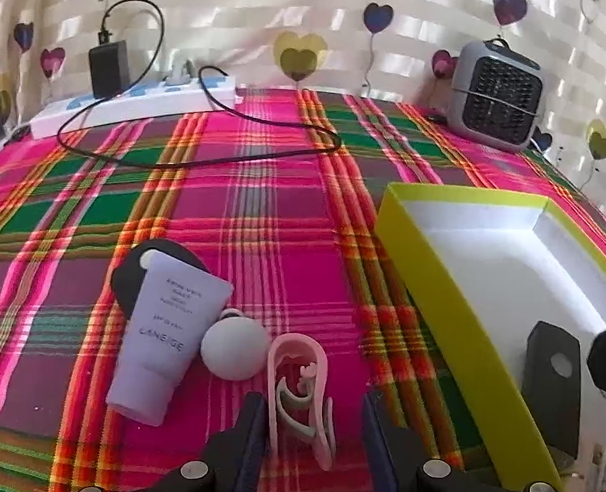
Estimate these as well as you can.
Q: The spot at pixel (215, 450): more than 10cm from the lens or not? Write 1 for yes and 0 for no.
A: 0
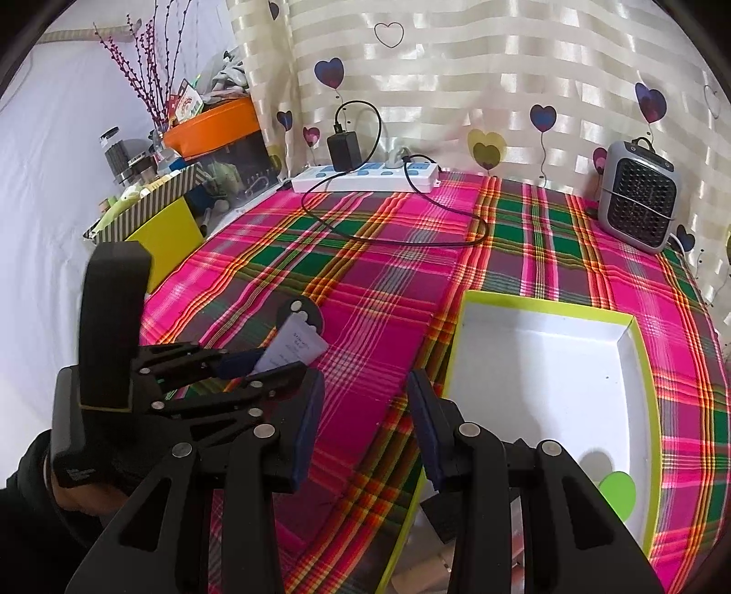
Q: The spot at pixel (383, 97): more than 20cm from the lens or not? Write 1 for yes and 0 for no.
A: 1
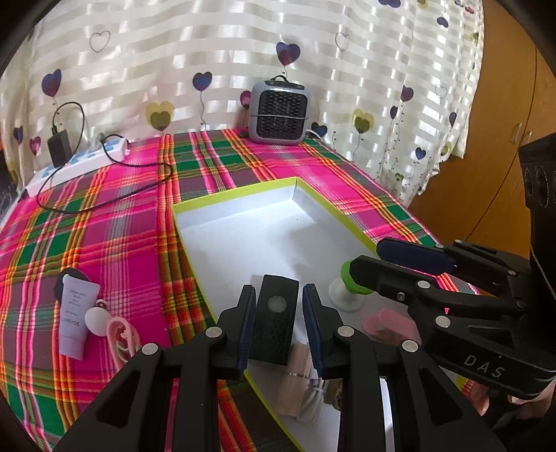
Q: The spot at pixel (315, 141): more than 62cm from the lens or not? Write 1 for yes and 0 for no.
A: 0
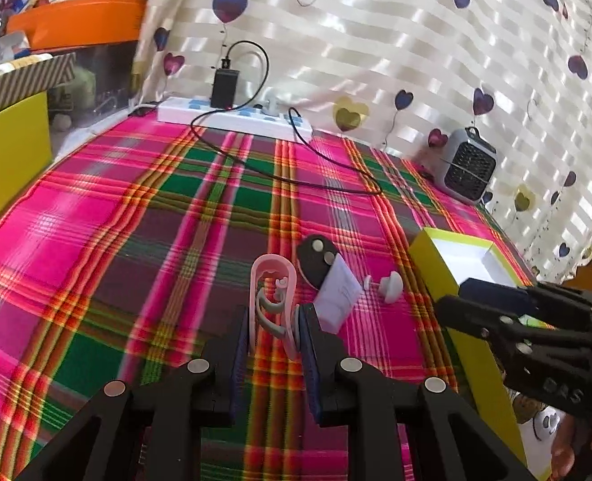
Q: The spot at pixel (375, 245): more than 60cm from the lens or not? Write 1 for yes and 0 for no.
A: 0
